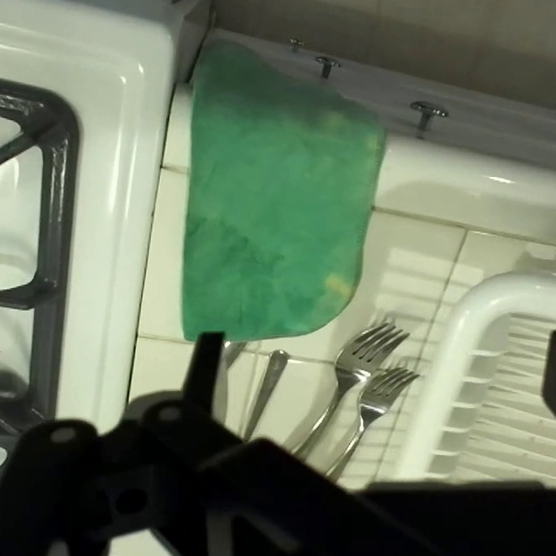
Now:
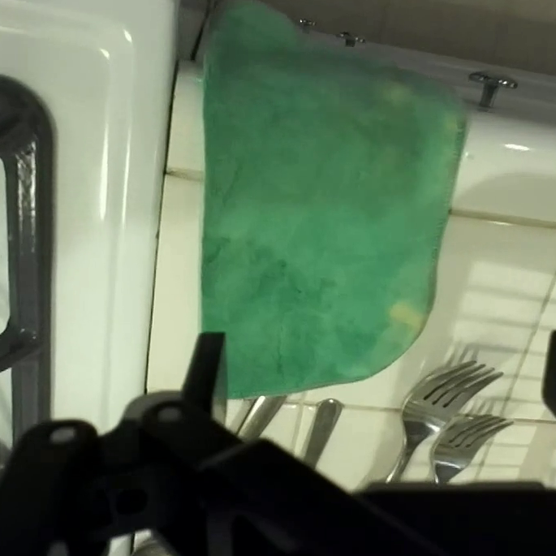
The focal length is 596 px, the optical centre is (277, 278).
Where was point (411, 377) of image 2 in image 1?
[342, 336]
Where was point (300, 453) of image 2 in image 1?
[256, 394]
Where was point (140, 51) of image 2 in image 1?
[148, 79]
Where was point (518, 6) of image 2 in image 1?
[494, 36]
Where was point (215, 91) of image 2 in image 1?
[200, 110]
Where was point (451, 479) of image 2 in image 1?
[374, 422]
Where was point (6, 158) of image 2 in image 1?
[44, 150]
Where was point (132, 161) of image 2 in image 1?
[137, 157]
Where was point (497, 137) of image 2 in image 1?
[409, 154]
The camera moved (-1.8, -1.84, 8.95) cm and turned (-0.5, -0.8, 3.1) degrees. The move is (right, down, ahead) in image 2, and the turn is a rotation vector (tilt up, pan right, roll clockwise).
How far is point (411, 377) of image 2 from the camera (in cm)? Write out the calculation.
Same point in image 1: (342, 336)
Lens distortion: small
Without the rotation = (342, 336) rotated by (0.5, 0.8, -3.1) degrees = (353, 327)
Shift in x = 353 − 411 = -58 px
Pixels from centre = 353 − 277 = 76 px
Depth = (focal length × move right − pixels from centre × move ahead) / shift = (596 × (-1.8) − 76 × 8.95) / (-58) = (-1072.8 − 680.2) / (-58) = -1753 / (-58) = 30.2 cm
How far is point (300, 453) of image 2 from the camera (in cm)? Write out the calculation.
Same point in image 1: (256, 394)
Lens distortion: small
Without the rotation = (256, 394) rotated by (0.5, 0.8, -3.1) degrees = (271, 389)
Shift in y = 389 − 453 = -64 px
Pixels from centre = 389 − 278 = 111 px
Depth = (focal length × move down − pixels from centre × move ahead) / shift = (596 × (-1.84) − 111 × 8.95) / (-64) = (-1096.64 − 993.45) / (-64) = -2090.09 / (-64) = 32.7 cm
